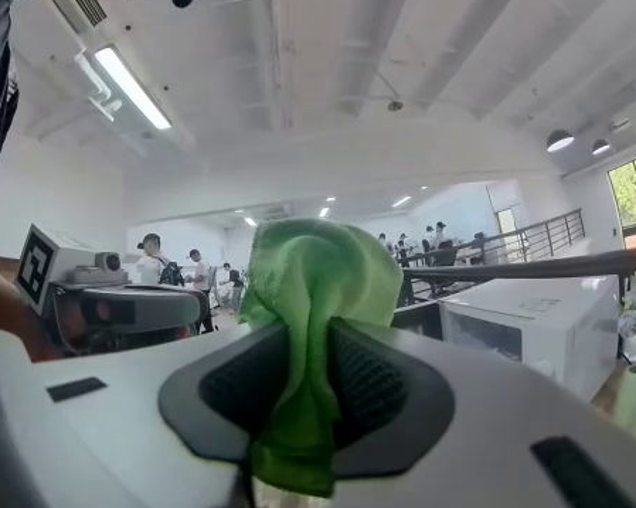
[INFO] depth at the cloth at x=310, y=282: 0.11 m
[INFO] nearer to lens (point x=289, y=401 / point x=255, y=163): point x=289, y=401
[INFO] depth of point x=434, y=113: 3.14 m
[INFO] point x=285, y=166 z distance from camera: 3.02 m
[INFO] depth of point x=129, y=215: 2.83 m
